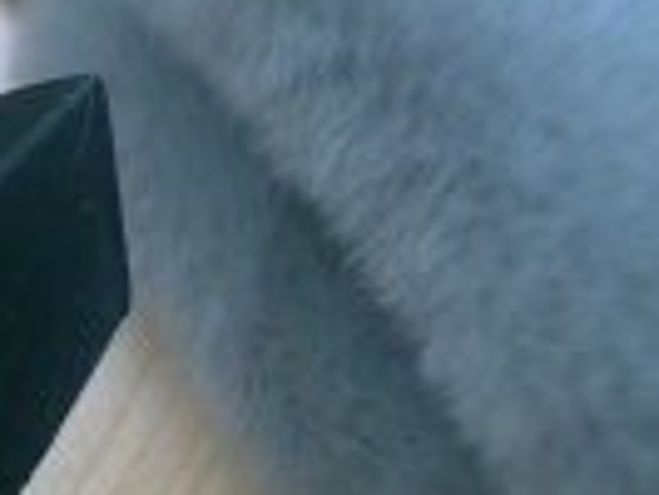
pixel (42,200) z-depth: 9.2 centimeters
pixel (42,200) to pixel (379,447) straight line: 6.8 centimeters
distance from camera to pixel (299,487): 14.8 centimeters
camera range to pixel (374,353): 14.5 centimeters
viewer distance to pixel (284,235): 14.4 centimeters
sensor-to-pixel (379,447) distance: 14.4 centimeters
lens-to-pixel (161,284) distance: 15.1 centimeters
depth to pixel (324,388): 14.7 centimeters
